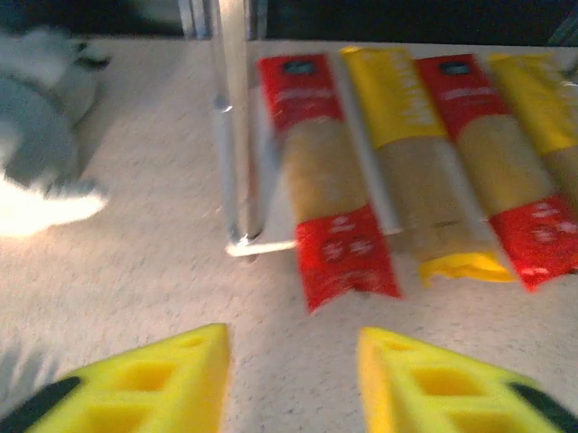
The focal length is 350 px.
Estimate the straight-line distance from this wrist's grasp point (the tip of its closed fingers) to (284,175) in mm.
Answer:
261

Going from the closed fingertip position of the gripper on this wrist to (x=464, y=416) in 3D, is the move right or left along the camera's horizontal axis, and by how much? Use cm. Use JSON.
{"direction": "right", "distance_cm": 2.7}

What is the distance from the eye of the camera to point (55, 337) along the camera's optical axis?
0.33 metres

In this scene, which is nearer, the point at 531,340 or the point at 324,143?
the point at 324,143

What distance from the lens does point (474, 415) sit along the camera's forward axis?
5.6 centimetres

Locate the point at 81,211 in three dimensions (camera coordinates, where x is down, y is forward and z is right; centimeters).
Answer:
(-0.4, 34.0, -20.2)

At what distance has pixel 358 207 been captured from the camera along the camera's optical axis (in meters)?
0.32

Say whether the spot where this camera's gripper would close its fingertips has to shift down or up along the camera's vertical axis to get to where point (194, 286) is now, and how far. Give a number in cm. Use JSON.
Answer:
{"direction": "down", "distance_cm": 3.9}

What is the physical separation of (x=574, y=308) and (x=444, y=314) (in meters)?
0.16

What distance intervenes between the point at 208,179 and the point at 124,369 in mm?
369

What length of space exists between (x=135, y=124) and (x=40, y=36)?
0.13 metres

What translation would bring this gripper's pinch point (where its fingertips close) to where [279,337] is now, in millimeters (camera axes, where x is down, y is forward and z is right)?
(87, 256, -11)

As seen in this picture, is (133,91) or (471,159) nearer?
(471,159)

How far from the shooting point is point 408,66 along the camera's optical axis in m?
0.41

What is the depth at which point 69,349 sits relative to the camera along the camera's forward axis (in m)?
0.33

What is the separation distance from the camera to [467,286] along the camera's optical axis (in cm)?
39.2

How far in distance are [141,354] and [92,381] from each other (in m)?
0.01

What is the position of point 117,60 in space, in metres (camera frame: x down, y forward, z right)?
(-0.221, 0.496, -0.244)

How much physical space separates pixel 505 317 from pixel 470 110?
0.758 feet

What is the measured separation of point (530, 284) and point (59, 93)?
0.52 meters

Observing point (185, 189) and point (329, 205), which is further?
point (185, 189)

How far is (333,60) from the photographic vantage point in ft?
1.41

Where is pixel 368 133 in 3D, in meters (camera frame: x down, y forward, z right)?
(-0.091, 0.384, 0.087)

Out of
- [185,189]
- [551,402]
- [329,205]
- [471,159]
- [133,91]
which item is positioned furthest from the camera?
[133,91]

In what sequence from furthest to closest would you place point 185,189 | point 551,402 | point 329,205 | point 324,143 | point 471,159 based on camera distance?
point 185,189
point 471,159
point 324,143
point 329,205
point 551,402

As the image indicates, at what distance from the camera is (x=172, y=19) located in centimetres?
50.8

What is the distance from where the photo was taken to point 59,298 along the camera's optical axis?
13.64 inches
